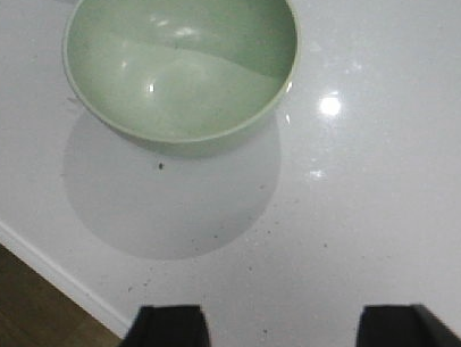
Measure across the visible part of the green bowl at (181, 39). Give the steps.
Actual span ≈ 12.8 cm
Edges: (63, 54), (296, 38)
Span in the image = √((296 − 63)² + (54 − 38)²) = 234 px
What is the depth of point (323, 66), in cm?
38.4
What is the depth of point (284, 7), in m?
0.32
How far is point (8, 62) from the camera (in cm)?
37.7
